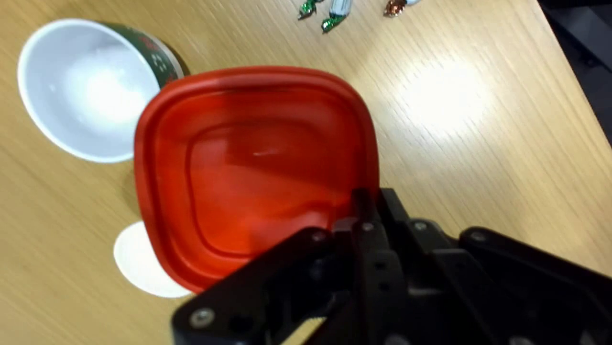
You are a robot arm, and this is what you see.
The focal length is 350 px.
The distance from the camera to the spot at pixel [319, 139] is 183 mm.
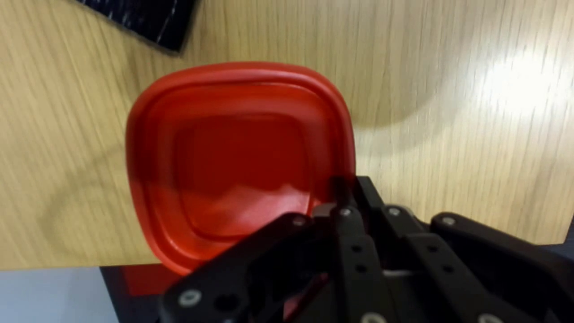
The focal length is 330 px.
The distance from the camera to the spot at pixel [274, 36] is 236 mm.
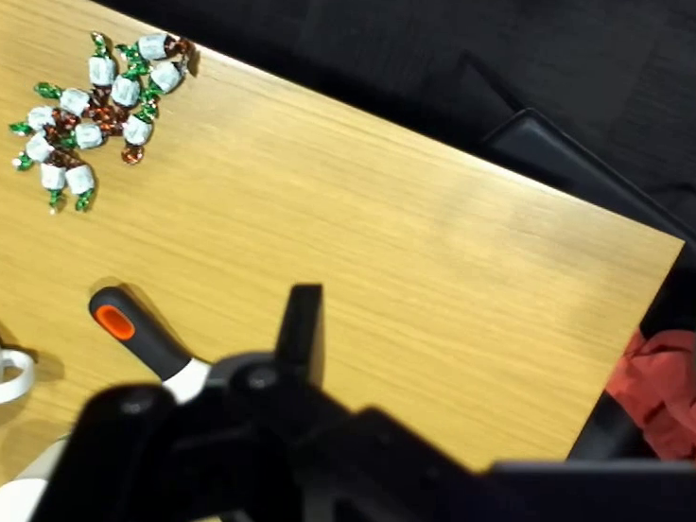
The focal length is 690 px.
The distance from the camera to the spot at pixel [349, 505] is 95 mm.
